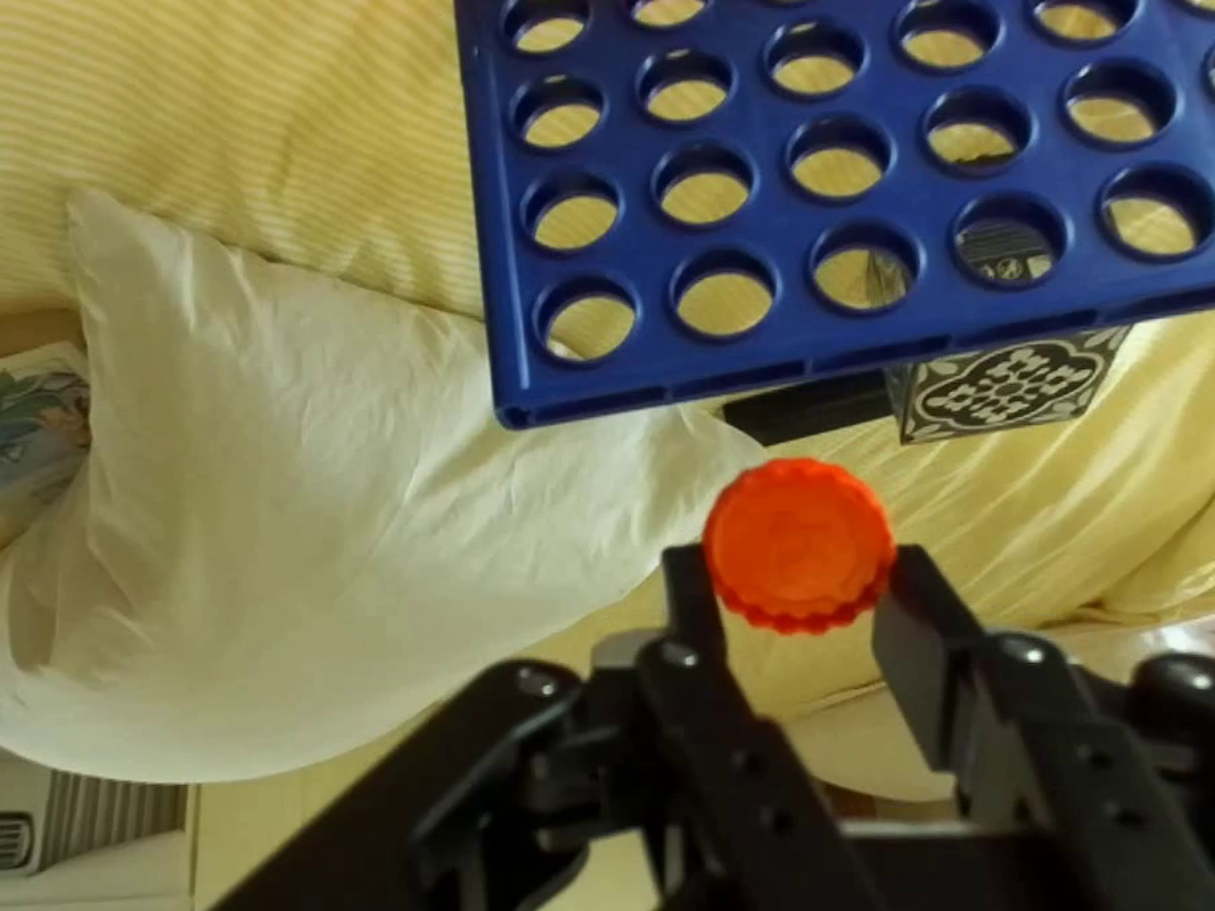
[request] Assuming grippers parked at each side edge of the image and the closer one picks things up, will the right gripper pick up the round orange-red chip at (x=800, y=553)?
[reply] yes
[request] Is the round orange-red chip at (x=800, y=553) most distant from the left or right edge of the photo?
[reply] left
